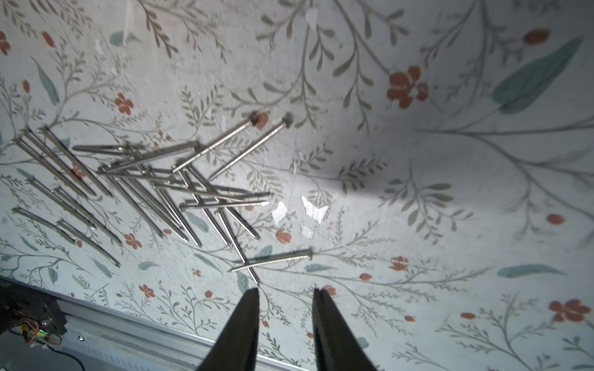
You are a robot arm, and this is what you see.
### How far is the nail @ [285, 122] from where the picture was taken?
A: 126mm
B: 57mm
A

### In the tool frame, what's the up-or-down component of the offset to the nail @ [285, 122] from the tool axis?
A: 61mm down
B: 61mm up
B

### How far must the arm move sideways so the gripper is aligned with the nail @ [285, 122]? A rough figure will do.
3mm left

